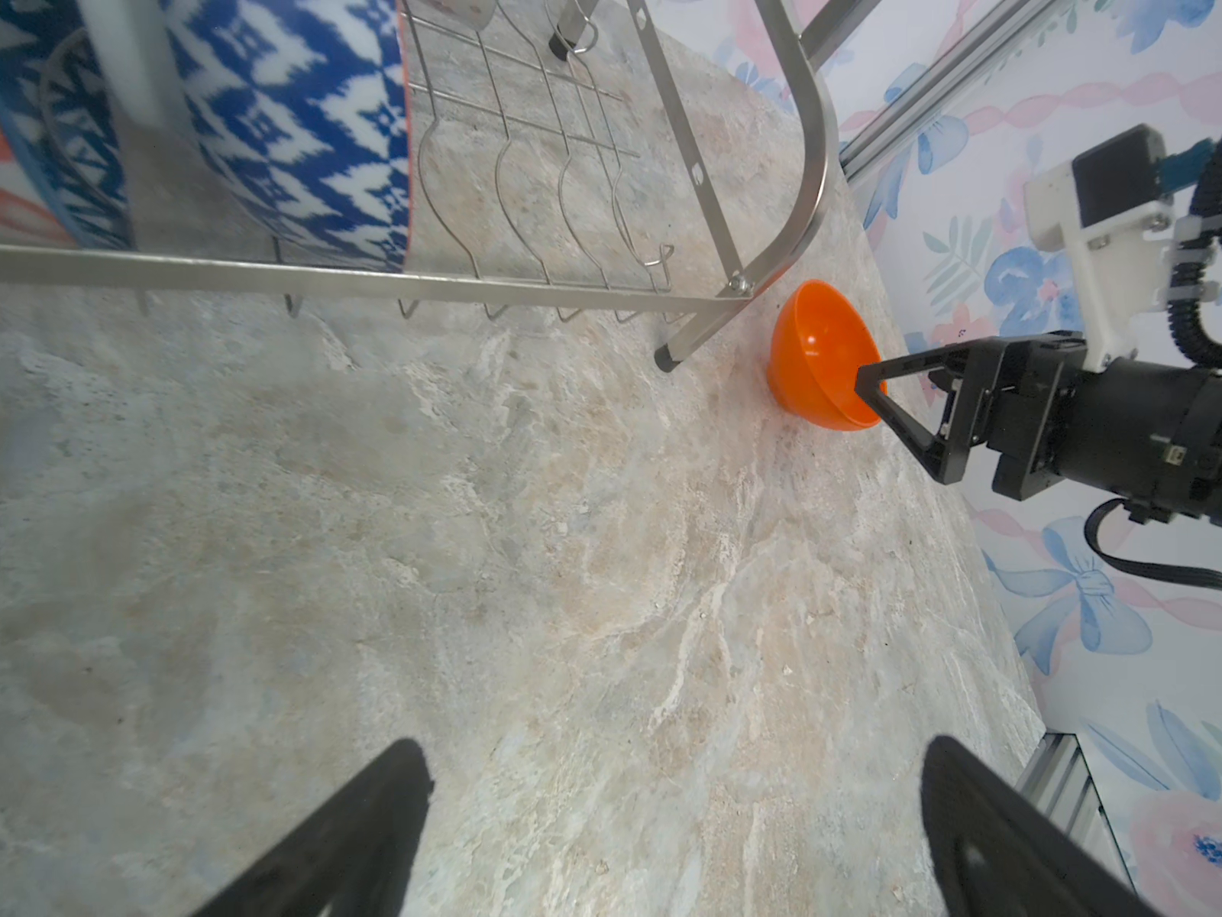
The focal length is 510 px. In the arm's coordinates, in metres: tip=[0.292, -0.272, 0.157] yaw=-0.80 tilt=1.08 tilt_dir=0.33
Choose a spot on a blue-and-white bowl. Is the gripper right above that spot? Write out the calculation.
Blue-and-white bowl: pixel (287, 68)
Where the gripper would land: (445, 748)
Error right in the image ≈ -0.092 m
Error up in the image ≈ 0.123 m
Image right, in the arm's axes = (cos(yaw), sin(yaw)) = (cos(-0.80), sin(-0.80)) = (0.697, -0.717)
Image up, in the arm's axes = (-sin(yaw), cos(yaw)) = (0.717, 0.697)
Move = error right × image right + error up × image up = -0.092 × (0.697, -0.717) + 0.123 × (0.717, 0.697) = (0.024, 0.152) m
Goal = tip + move = (0.292, -0.272) + (0.024, 0.152) = (0.316, -0.120) m
Distance to move = √(0.024² + 0.152²) = 0.154 m
Lined up (within 0.02 m)? 0.154 ≥ 0.02, so no
